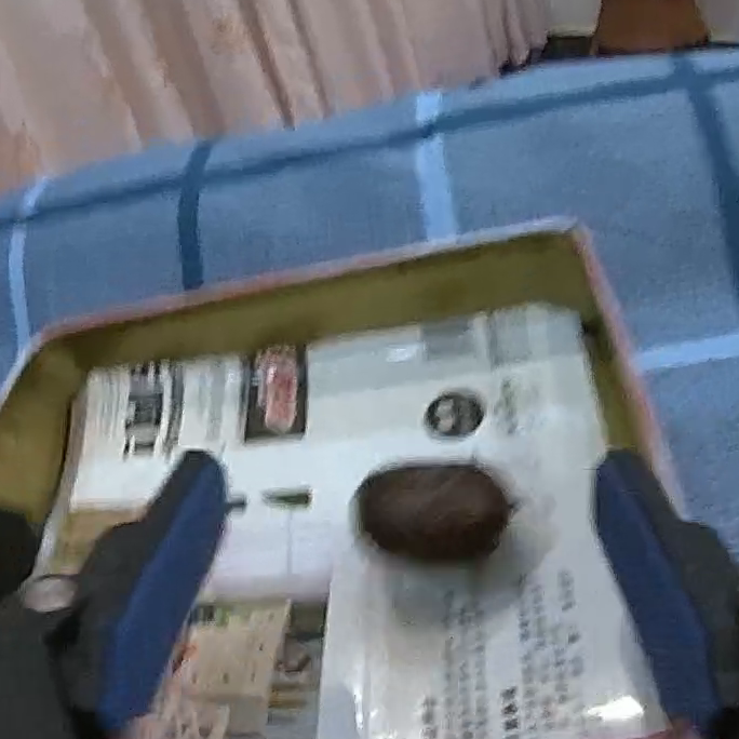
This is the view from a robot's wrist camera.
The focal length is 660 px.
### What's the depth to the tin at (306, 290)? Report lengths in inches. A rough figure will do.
9 in

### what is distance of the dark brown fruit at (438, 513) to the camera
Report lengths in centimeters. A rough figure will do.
15 cm

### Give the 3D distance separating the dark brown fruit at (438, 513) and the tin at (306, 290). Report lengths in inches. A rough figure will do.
4 in

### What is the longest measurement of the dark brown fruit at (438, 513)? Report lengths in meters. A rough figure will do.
0.04 m

